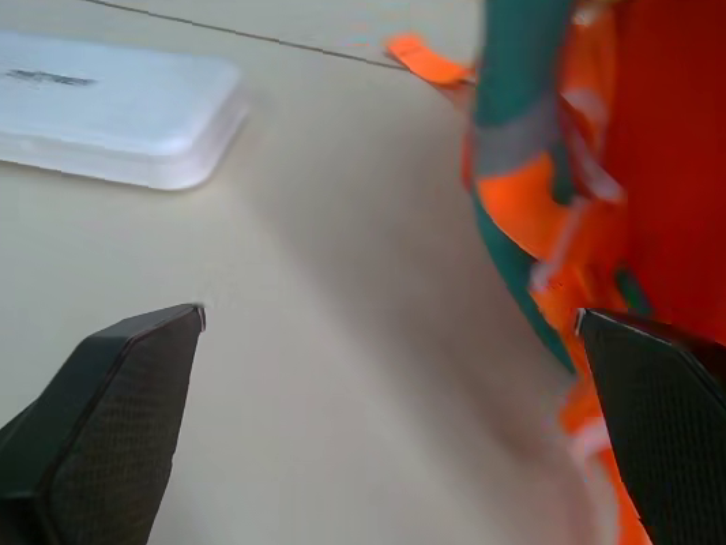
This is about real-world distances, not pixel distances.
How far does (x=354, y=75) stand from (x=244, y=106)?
6.8cm

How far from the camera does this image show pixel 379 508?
0.146 meters

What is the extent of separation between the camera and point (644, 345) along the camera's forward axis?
0.080 metres

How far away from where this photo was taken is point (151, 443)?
0.076 metres

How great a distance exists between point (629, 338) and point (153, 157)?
19.3 centimetres

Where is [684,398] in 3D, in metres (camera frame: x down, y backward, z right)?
(0.017, -0.070, 0.042)

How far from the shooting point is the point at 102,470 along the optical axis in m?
0.062

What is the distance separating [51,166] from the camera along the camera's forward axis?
0.760ft

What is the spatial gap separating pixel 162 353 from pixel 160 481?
19mm

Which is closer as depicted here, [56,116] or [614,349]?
[614,349]

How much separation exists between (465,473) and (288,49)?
262mm

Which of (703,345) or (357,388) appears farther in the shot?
(357,388)

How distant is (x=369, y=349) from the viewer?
0.180m

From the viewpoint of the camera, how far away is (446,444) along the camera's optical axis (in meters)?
0.159

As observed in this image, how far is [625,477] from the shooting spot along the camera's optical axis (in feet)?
0.273

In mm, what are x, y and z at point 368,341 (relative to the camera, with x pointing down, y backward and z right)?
(23, -182, 2)

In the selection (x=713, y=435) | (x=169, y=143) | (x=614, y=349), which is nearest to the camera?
(x=713, y=435)

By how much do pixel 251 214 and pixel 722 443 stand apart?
0.191m

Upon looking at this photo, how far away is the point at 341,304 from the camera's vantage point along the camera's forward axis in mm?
193

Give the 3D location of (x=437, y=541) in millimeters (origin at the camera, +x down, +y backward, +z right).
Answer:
(72, -140, 20)

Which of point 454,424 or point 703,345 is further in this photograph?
point 454,424

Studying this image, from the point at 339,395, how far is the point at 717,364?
11.6 cm

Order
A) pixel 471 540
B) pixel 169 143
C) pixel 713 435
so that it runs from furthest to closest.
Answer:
pixel 169 143
pixel 471 540
pixel 713 435
